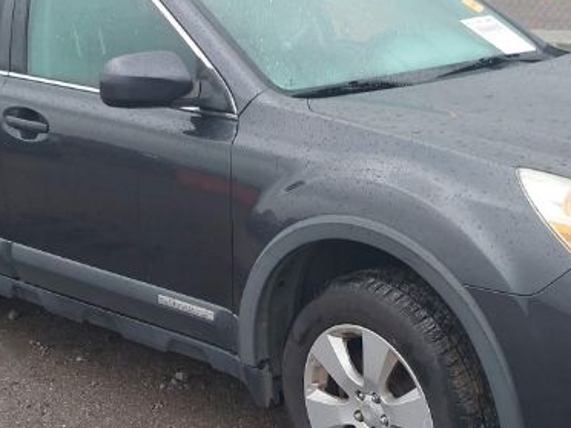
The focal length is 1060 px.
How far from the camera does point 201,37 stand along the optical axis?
338 cm

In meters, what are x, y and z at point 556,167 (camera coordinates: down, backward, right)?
(-0.12, -2.68, 0.69)

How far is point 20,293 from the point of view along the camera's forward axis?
13.7ft

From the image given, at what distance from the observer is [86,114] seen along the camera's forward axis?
3.67 metres

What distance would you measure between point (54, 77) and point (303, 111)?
1146 mm

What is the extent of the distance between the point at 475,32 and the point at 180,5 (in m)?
1.18

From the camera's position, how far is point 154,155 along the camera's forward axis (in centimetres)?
343

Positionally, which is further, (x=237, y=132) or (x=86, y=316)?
(x=86, y=316)

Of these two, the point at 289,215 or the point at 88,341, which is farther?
the point at 88,341

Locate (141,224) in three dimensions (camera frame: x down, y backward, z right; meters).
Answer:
(0.04, -3.52, -0.47)

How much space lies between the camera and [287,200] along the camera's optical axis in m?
3.05

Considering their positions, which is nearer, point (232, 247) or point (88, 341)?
point (232, 247)

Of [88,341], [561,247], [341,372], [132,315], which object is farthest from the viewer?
[88,341]

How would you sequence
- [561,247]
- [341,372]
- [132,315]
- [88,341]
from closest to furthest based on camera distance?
[561,247], [341,372], [132,315], [88,341]

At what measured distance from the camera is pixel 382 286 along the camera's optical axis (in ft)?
9.40

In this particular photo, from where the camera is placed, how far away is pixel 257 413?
395 cm

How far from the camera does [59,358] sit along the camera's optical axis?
4565 mm

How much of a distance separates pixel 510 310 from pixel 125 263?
5.00 ft

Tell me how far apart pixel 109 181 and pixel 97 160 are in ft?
0.30

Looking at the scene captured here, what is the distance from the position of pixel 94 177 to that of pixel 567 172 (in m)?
1.68

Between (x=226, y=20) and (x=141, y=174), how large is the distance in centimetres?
57

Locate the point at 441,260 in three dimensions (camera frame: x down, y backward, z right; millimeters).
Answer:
(117, -2681, 396)

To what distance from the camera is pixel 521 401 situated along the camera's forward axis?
259 centimetres
